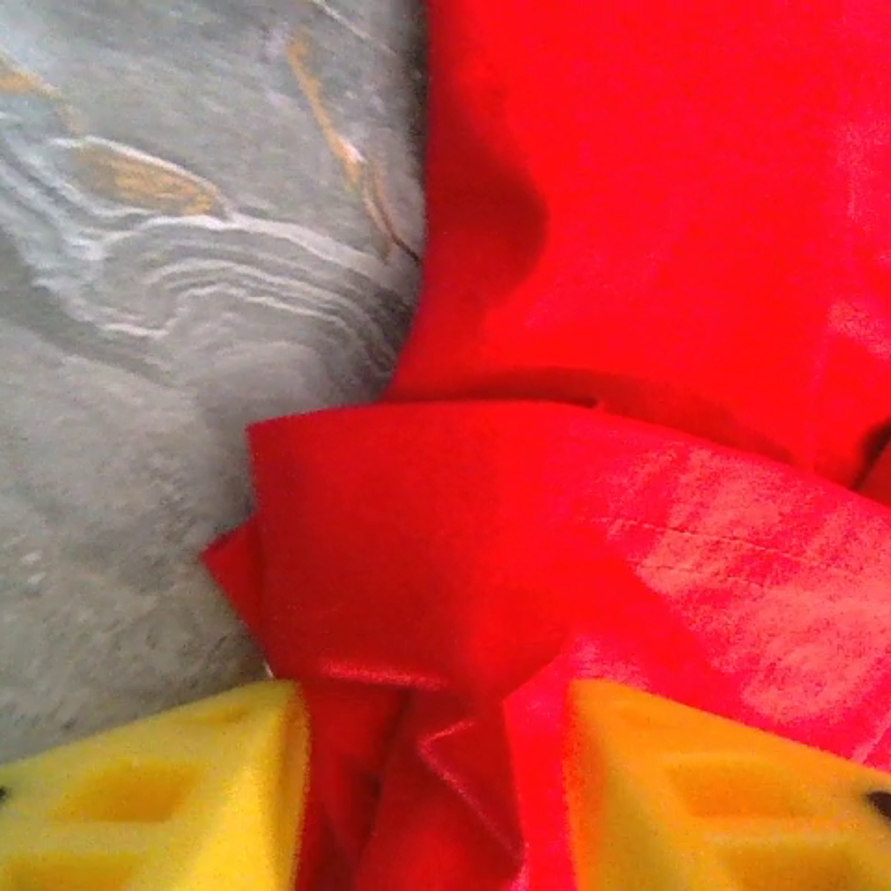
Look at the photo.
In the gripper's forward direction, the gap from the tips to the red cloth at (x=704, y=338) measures 1.2 inches.
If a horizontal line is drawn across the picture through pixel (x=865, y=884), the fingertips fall above it.
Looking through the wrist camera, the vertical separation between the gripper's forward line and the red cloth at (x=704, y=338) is 1.6 inches up.
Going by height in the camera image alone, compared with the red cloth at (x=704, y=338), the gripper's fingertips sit lower.
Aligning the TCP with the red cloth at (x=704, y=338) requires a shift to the right.
